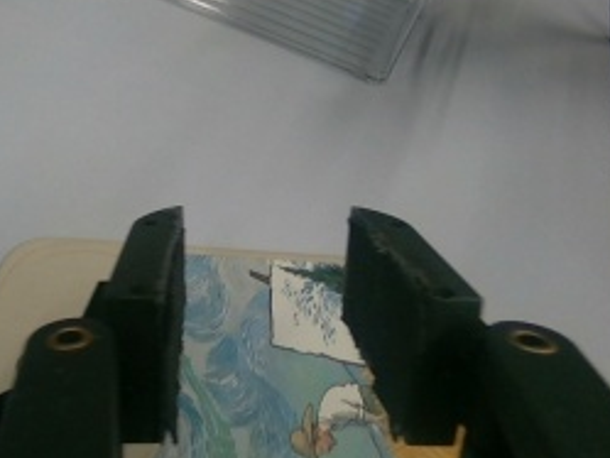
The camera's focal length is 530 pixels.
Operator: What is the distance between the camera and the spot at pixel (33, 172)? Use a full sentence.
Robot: The z-distance from the camera to the spot at pixel (33, 172) is 19.9 centimeters.
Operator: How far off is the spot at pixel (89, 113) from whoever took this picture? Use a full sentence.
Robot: The z-distance from the camera to the spot at pixel (89, 113) is 22.5 centimeters.
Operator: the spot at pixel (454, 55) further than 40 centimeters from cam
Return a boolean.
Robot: false
